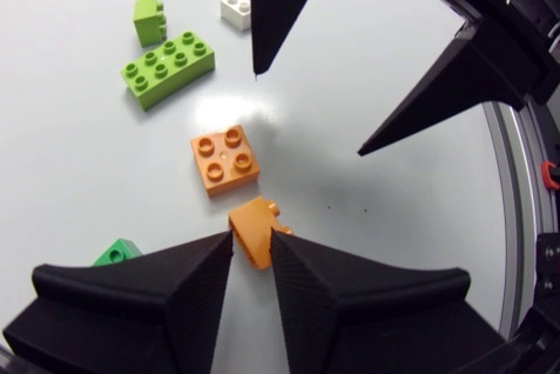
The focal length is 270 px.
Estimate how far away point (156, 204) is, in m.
0.154
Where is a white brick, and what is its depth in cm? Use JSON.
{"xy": [236, 8], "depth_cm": 19.6}
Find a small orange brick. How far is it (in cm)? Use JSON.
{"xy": [256, 228], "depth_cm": 13.0}
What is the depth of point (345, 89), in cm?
19.4
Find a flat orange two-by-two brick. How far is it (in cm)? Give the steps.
Position in the image: (224, 160)
Edges: (197, 169), (251, 151)
Apparent size = √((251 - 197)² + (169 - 151)²) = 57 px
Actual size ≈ 3.1 cm
Depth = focal length · actual size / apparent size = 270 · 3.1 / 57 = 14.7 cm
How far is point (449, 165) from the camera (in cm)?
17.8
